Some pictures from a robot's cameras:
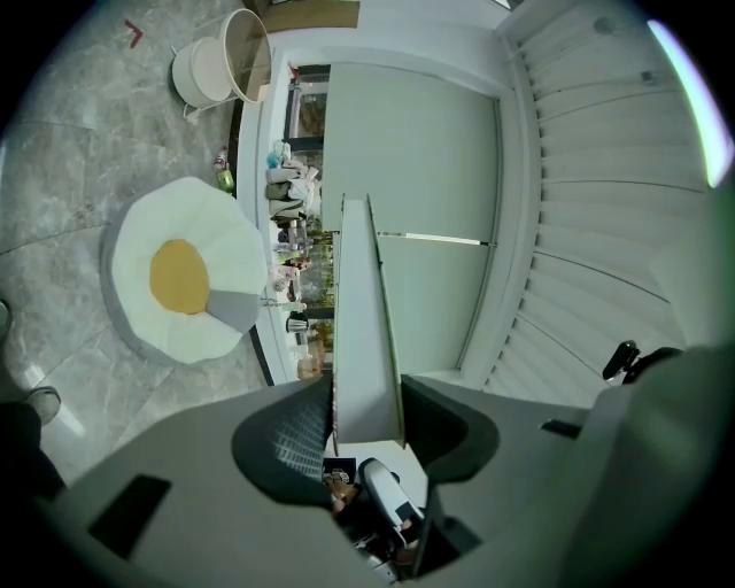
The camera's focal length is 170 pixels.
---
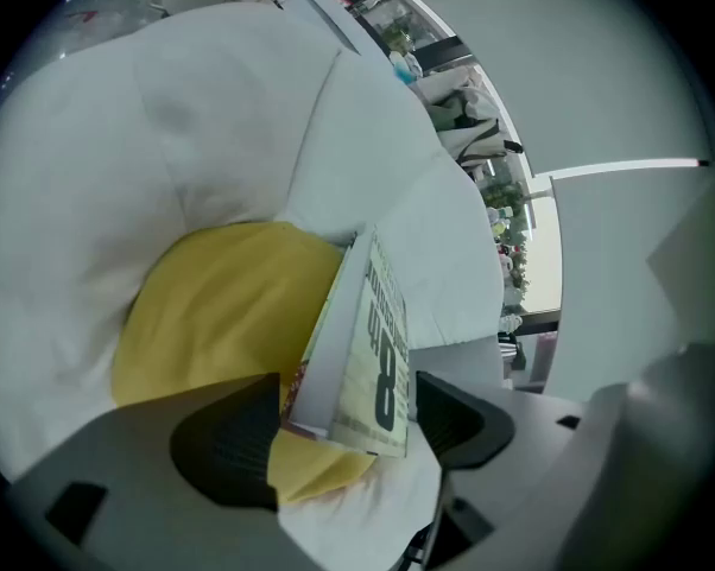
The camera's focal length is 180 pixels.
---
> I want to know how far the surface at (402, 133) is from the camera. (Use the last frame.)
0.25 m.
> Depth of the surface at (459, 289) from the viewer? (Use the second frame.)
0.38 m.
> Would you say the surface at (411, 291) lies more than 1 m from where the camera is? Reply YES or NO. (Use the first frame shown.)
YES.
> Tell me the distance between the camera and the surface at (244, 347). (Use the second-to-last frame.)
1.38 m.
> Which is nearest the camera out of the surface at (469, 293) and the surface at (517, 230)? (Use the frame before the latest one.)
The surface at (517, 230).
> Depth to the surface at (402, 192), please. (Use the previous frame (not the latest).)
1.35 m.
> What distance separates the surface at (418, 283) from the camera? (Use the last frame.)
0.37 m.
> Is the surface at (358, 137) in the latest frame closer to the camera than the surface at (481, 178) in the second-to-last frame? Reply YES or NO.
YES.
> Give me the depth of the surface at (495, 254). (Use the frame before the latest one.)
1.63 m.
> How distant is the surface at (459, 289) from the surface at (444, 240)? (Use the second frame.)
0.12 m.
